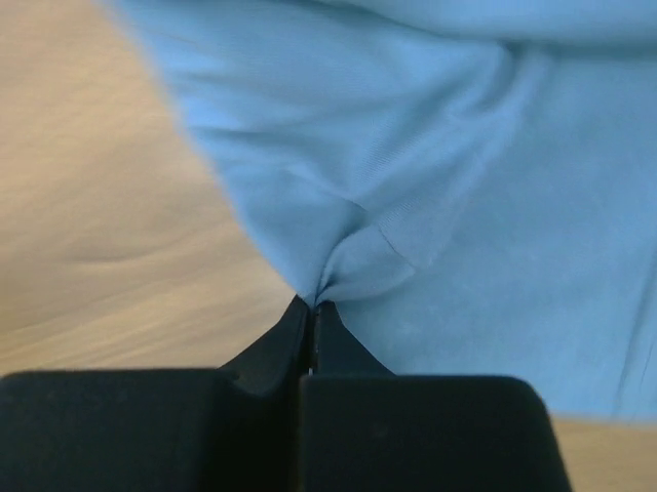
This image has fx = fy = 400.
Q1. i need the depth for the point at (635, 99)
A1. The depth is 0.120 metres.

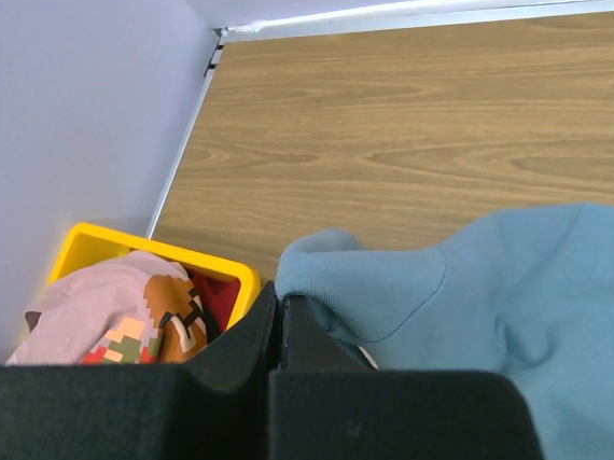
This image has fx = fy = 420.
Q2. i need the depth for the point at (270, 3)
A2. The depth is 0.503 metres.

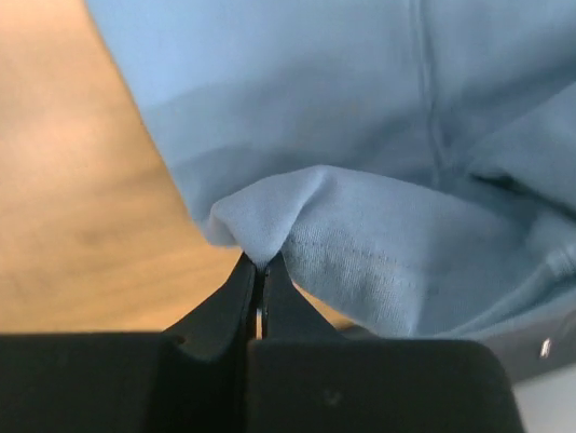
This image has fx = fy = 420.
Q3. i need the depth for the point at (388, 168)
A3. The depth is 0.217 metres.

